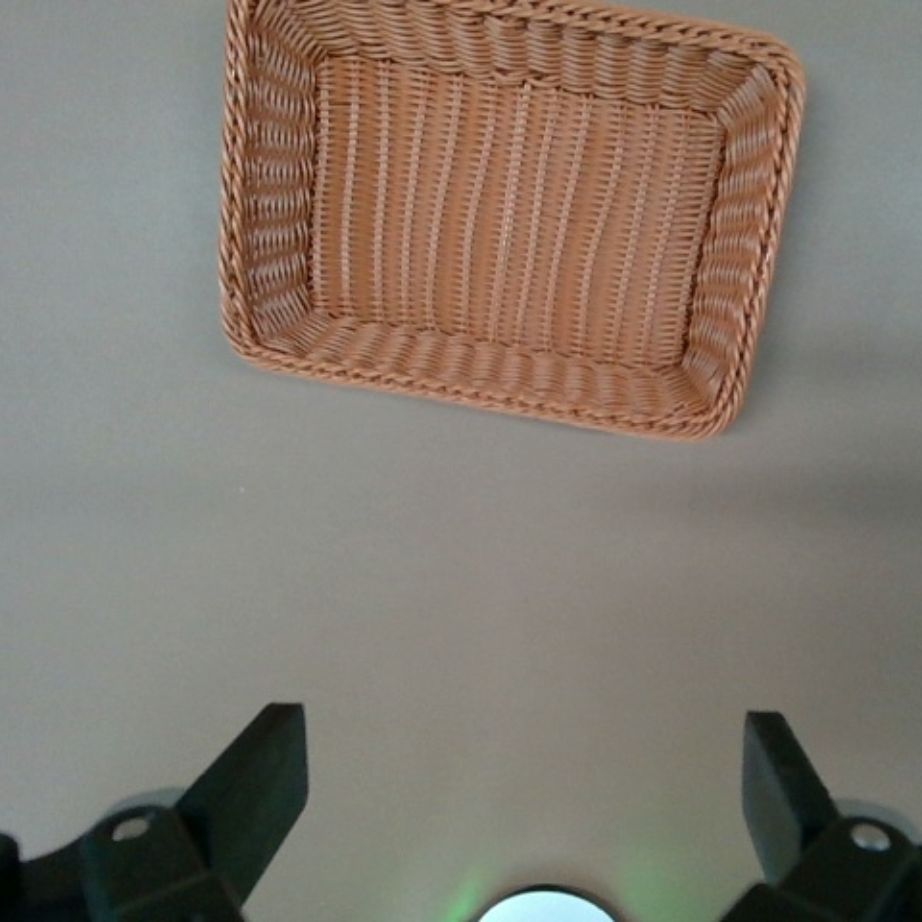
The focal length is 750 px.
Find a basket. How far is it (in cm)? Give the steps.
Location: (509, 206)
Edges: (224, 154), (775, 246)
Apparent span = sqrt((775 - 224)**2 + (246 - 154)**2) = 559 px
Physical span ~ 34.1 cm
Depth = focal length * physical span / apparent span = 750 * 34.1 / 559 = 45.8 cm
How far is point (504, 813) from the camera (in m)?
0.626
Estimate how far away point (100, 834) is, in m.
0.103
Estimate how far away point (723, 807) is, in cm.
61.7
